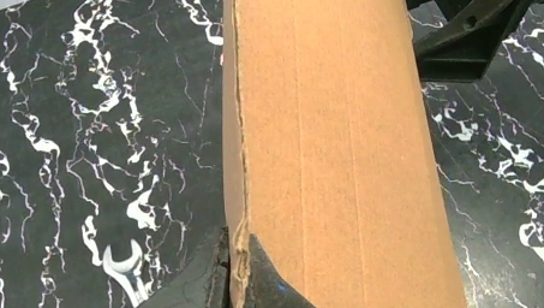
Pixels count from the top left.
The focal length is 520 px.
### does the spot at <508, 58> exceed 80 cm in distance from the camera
no

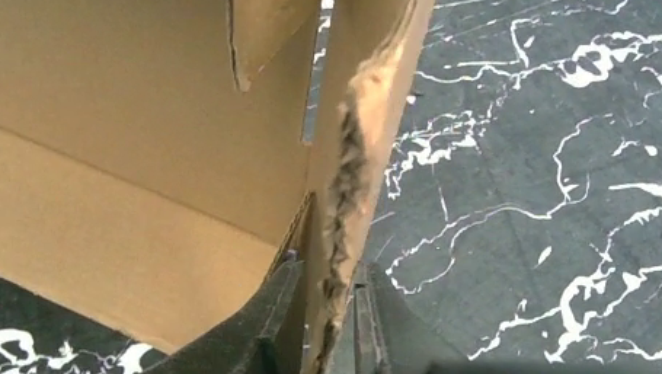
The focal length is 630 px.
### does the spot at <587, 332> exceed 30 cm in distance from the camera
no

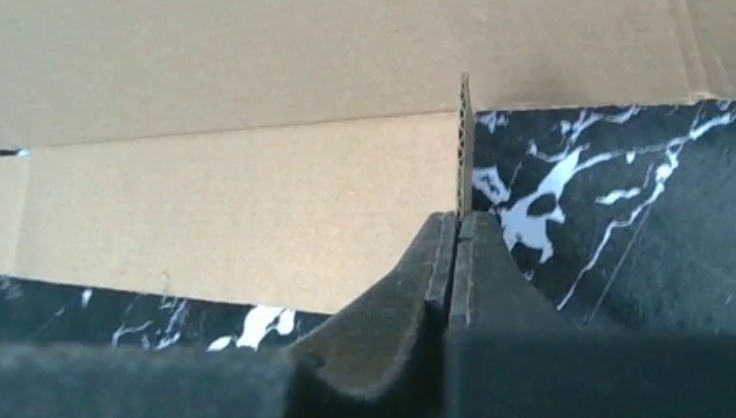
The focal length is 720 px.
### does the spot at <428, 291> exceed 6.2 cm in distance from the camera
yes

